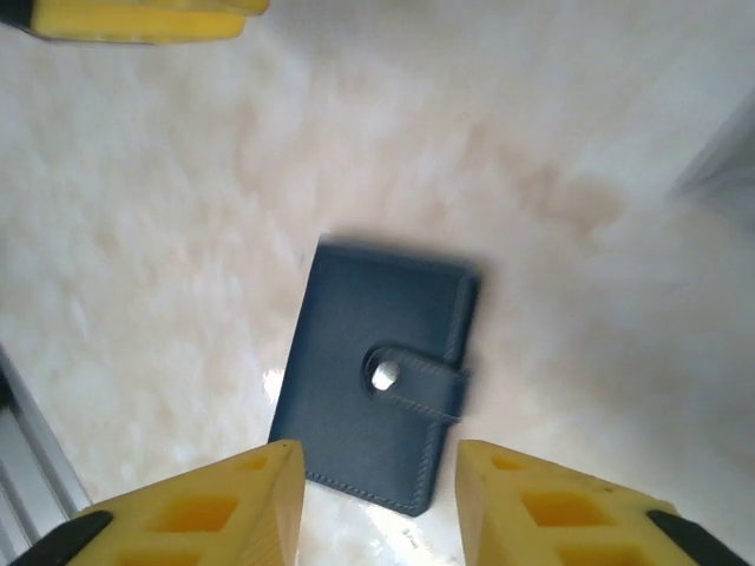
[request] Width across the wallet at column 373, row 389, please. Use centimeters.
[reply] 7.9 centimeters
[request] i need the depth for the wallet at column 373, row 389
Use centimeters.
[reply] 19.4 centimeters
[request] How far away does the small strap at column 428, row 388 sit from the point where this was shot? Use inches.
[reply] 7.3 inches
